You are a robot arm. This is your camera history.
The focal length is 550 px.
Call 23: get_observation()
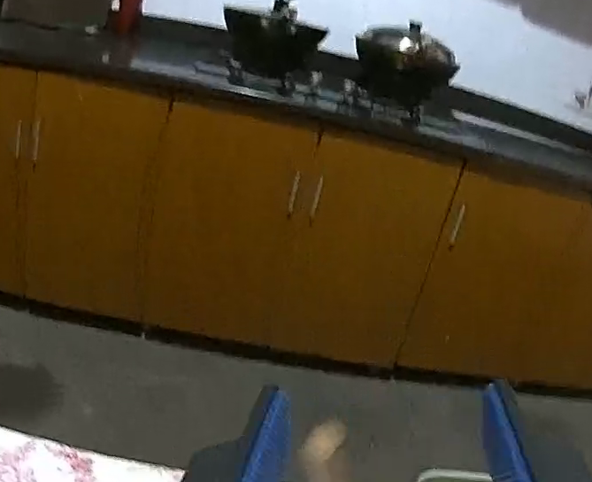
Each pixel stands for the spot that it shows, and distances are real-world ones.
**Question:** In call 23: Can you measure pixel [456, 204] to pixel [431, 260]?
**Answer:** 0.6 feet

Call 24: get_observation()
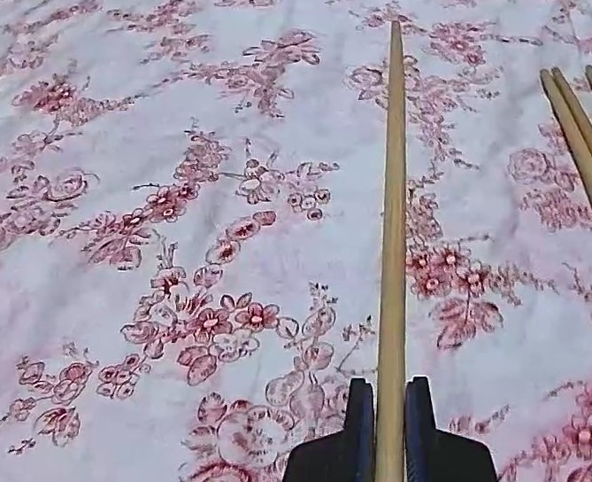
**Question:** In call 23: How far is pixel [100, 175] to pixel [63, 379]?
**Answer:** 1.8 feet

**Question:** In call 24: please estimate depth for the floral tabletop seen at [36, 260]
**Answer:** 0.5 feet

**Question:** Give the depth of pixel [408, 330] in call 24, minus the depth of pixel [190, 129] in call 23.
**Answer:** -3.8 feet

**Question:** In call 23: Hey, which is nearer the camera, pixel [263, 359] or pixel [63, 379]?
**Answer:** pixel [63, 379]

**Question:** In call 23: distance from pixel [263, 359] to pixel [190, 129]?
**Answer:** 2.4 feet

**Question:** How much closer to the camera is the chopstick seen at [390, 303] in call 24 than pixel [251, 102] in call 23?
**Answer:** 3.8 feet

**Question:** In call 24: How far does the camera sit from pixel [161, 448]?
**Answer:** 0.4 feet

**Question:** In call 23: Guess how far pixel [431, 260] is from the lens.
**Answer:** 4.8 feet

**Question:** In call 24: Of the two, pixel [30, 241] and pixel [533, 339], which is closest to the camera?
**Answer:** pixel [533, 339]

